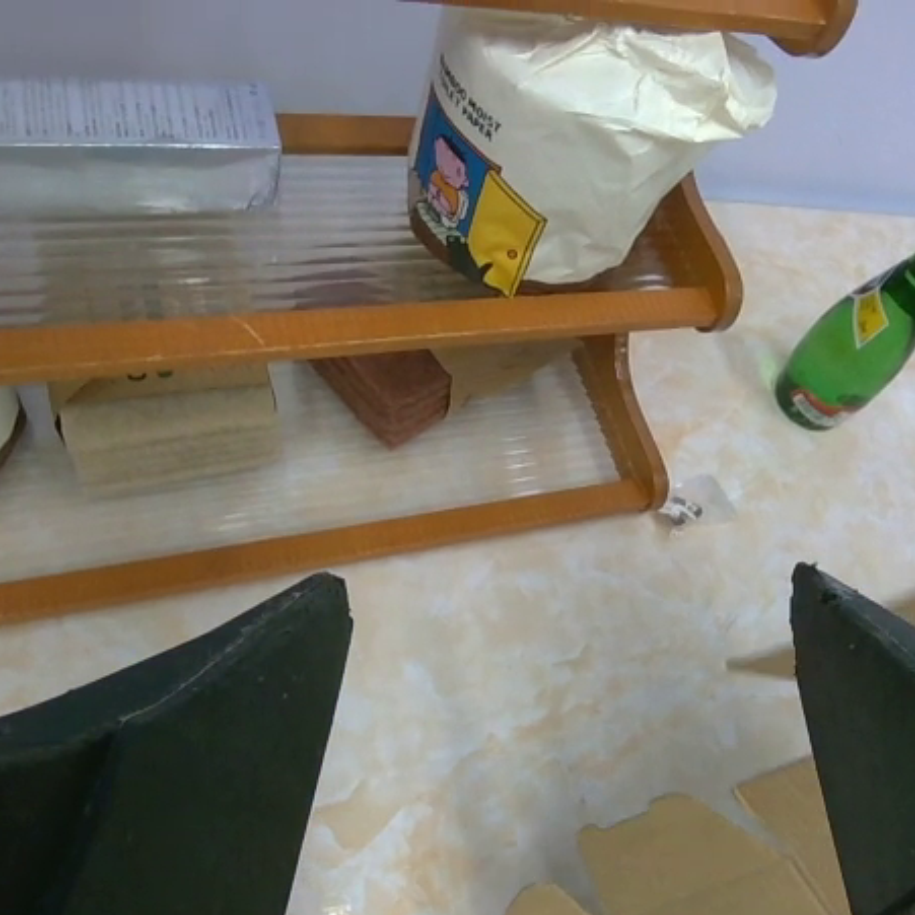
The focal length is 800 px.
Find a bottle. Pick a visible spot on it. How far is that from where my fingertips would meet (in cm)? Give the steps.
Where the fingertips would meet: at (565, 590), depth ≈ 14.9 cm
Bottle: at (863, 339), depth ≈ 53.0 cm
Ahead = object depth - fingertip depth = 53.0 - 14.9 = 38.1 cm
Right of the fingertips ≈ 20.2 cm
Down from the fingertips ≈ -11.9 cm
Straight-line distance = sqrt(ahead^2 + right^2 + down^2) = sqrt(38.1^2 + 20.2^2 + (-11.9)^2) = 44.7 cm
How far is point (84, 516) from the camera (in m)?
0.425
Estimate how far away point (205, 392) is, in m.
0.406
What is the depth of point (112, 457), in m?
0.393
